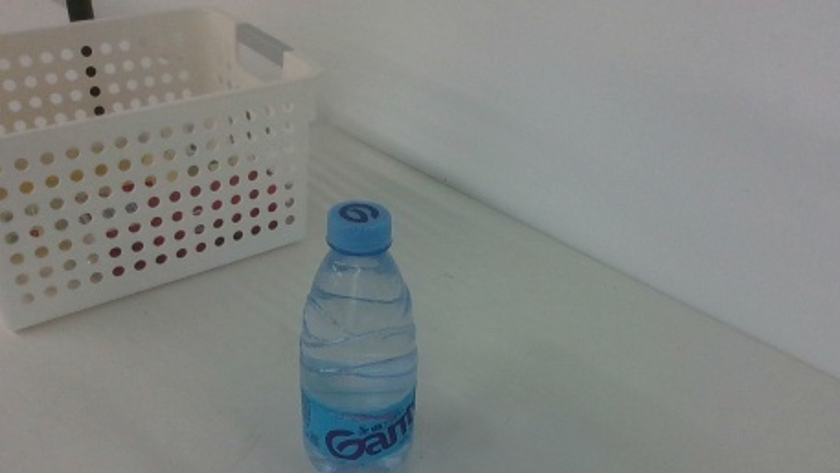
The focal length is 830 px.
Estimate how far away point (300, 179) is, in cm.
66.8
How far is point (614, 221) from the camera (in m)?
0.702
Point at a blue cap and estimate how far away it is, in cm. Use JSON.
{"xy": [357, 218], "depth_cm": 40.7}
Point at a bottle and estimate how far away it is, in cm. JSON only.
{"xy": [357, 346], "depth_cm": 42.6}
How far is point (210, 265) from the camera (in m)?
0.653
